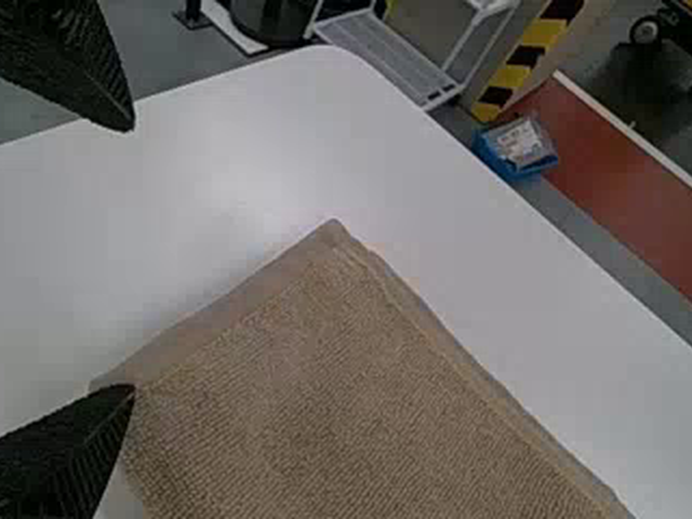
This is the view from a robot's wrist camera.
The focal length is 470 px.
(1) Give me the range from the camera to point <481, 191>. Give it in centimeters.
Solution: 35.9 centimeters.
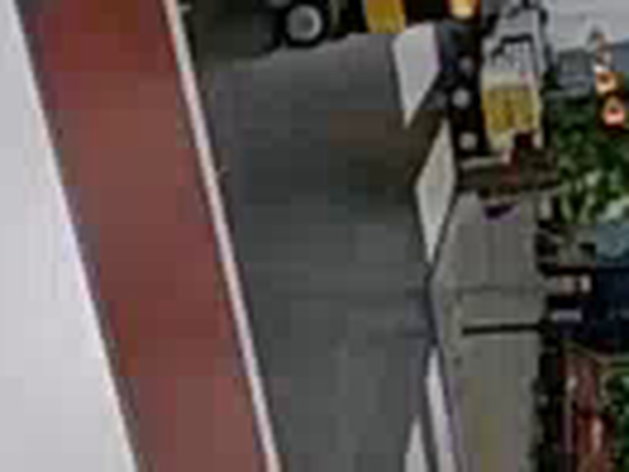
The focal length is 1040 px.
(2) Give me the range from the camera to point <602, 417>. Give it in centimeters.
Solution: 1142.1 centimeters.
